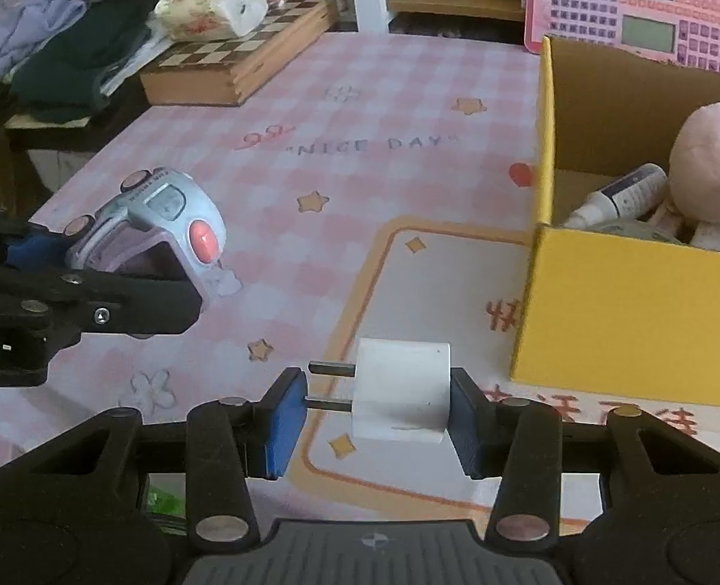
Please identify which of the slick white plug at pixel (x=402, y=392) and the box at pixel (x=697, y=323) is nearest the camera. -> It's the slick white plug.
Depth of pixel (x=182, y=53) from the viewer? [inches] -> About 22.4 in.
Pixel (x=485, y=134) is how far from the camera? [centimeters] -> It's about 44.8 cm away.
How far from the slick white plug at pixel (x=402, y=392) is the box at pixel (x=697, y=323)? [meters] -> Just about 0.161 m.
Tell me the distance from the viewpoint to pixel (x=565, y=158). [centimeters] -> Estimated at 39.1 cm.
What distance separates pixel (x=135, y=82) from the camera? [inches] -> Its depth is about 22.8 in.
